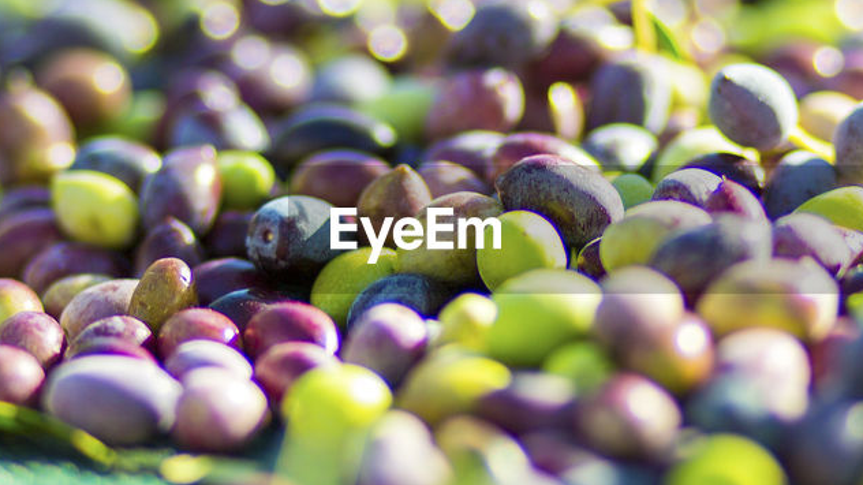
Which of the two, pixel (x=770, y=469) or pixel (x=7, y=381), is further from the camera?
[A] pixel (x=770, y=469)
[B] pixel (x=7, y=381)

B

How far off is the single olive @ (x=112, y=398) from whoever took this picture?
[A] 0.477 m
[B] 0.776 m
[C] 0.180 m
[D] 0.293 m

D

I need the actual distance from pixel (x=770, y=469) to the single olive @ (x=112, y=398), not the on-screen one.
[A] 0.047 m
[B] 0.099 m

B

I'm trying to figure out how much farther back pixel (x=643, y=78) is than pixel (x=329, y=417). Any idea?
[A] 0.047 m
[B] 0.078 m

B

